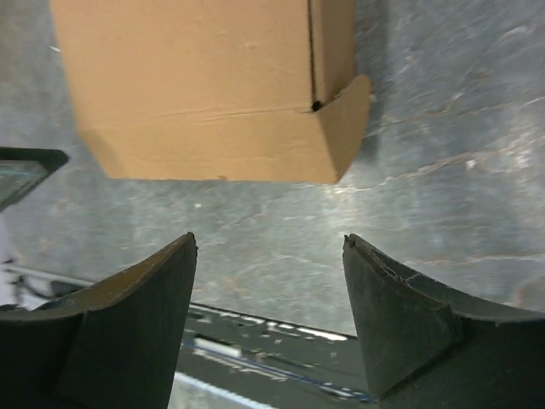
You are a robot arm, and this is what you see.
1. How much distance lies between the spot at x=335, y=216 and the spot at x=87, y=354, point to point, in mm? Format: JSON
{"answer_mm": 233}
2. How much distance lies between the spot at x=360, y=212 and the spot at x=59, y=108, point to point, in mm? Format: JSON
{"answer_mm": 416}
3. How much distance lies between the spot at x=527, y=122 and the spot at x=358, y=230, point to point, in mm? Format: JSON
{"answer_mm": 130}
4. For this image, determine the depth of the spot at x=27, y=35. Use mm. Format: JSON
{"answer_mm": 426}
5. Is it the spot at x=59, y=108 or the spot at x=87, y=354 that's closer to the camera? Format: JSON
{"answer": "spot at x=87, y=354"}
6. Can you tell how far the spot at x=358, y=230 is from the camera, in mm? Format: JSON
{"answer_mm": 269}
7. Which is nearer to the camera, would you say: the spot at x=335, y=216 or the spot at x=527, y=122? Format: JSON
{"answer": "spot at x=527, y=122"}
8. How far into the scene is the spot at x=360, y=212, counting from the camera, in mm? Format: JSON
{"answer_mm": 265}
